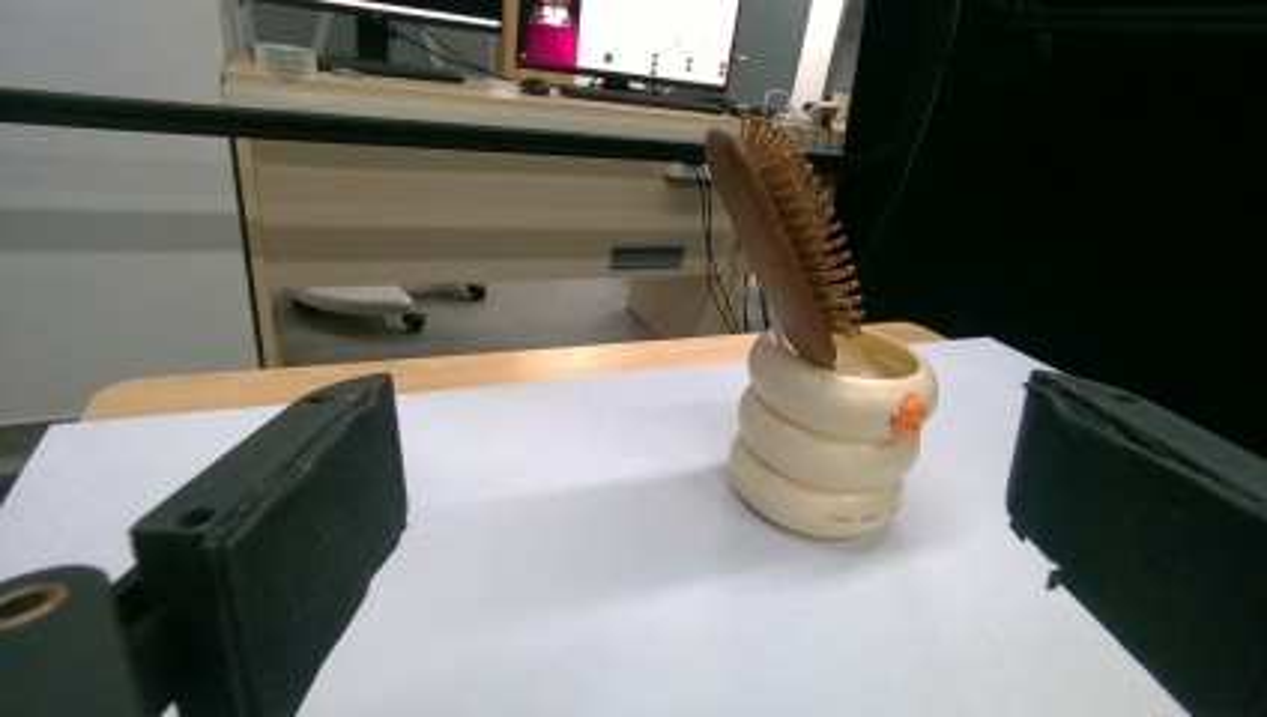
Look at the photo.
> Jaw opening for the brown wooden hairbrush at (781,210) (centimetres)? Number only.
4.3
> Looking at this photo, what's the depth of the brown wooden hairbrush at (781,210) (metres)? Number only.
0.294
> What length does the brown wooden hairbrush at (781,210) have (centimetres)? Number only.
10.9
